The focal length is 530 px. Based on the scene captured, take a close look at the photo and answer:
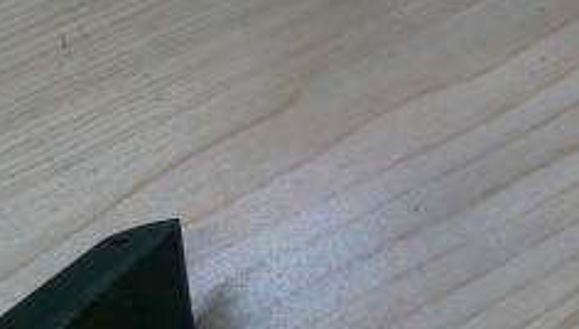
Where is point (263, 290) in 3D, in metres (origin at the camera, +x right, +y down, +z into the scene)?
(-0.006, 0.030, 0.126)

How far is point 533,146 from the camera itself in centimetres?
13.6

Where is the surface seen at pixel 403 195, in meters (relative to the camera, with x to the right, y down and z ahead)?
(0.029, 0.008, 0.134)

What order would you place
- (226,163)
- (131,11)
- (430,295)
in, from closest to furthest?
1. (430,295)
2. (226,163)
3. (131,11)

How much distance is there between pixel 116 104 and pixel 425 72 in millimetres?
86

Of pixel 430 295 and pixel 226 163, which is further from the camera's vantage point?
pixel 226 163

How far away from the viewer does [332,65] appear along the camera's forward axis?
156 millimetres

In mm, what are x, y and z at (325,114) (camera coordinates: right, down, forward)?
(10, -14, 148)

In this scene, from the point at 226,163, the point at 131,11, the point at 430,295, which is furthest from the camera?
the point at 131,11

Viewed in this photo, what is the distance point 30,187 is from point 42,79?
1.35 inches

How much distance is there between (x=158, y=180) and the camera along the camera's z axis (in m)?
0.14

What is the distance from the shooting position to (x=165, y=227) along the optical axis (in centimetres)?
9.3

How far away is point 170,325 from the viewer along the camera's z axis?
0.09 metres

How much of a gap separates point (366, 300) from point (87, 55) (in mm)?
107

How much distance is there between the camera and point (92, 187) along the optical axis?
0.474ft

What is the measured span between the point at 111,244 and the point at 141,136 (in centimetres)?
6.7

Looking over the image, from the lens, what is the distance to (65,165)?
14.9 centimetres

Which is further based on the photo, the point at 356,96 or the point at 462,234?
the point at 356,96

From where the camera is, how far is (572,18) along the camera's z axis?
0.510 feet

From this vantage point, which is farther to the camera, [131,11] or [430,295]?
[131,11]

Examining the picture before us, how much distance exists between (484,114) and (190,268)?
0.09m

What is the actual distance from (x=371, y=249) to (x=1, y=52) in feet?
0.40

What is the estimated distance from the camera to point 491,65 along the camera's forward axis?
150 millimetres
